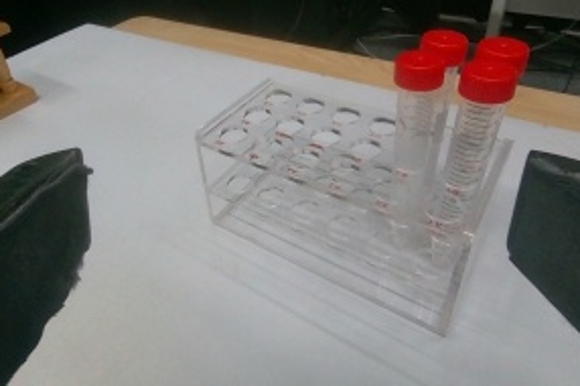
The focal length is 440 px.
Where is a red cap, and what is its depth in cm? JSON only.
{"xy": [418, 66], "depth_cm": 18.5}
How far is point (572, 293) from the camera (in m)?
0.075
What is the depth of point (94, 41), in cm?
59.9
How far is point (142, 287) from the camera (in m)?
0.261
